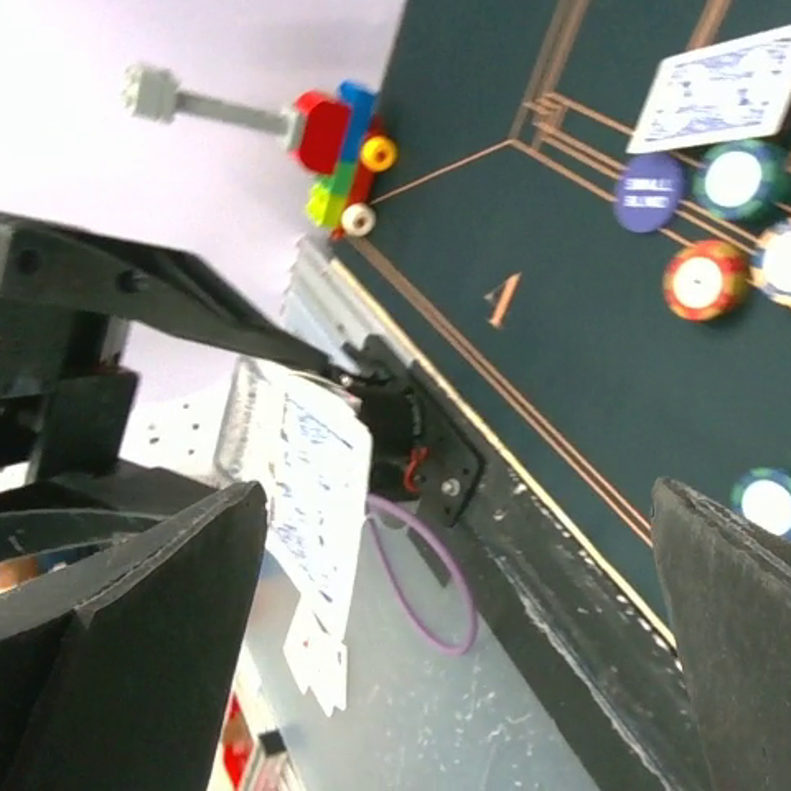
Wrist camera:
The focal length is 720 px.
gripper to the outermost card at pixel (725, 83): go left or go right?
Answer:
right
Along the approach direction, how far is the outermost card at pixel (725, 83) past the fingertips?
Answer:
around 294 mm
